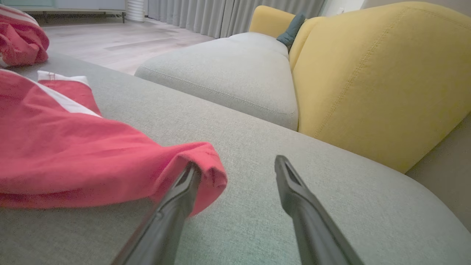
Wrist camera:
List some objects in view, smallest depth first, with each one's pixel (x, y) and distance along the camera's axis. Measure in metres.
1. yellow gray sofa: [385, 85]; 0.384 m
2. dark teal pillow: [287, 38]; 2.035 m
3. gray curtain: [215, 18]; 3.224 m

